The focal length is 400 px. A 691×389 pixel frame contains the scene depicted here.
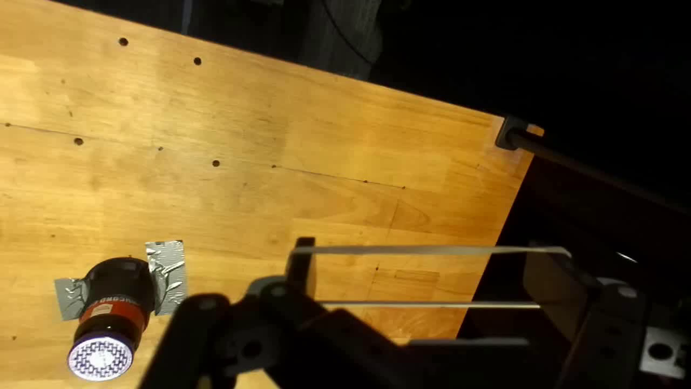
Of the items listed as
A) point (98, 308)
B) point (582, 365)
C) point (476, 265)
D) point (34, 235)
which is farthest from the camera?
point (476, 265)

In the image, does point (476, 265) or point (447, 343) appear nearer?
point (447, 343)

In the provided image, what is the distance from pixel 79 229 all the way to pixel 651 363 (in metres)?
0.60

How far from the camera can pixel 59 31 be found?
16.97 inches

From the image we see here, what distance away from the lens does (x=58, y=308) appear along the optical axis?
55.9cm

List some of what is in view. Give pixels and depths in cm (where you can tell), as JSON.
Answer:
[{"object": "pale rubber band", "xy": [405, 250]}, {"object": "dark stand", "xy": [509, 133], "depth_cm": 65.2}]

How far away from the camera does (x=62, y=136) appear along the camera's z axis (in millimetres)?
473

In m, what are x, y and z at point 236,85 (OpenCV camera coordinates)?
(-0.140, -0.143, 0.505)

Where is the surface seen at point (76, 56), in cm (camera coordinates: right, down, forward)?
(-30.3, -15.8, 44.5)

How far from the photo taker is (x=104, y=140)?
1.601 feet

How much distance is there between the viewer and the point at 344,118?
56.4cm

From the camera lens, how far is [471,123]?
628mm

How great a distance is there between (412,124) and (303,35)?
78.1 cm

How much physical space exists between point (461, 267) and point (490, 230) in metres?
0.09

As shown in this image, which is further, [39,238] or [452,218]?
[452,218]

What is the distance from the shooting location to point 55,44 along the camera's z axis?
0.43 metres

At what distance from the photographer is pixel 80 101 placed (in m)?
0.46

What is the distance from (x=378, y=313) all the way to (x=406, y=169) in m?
0.29
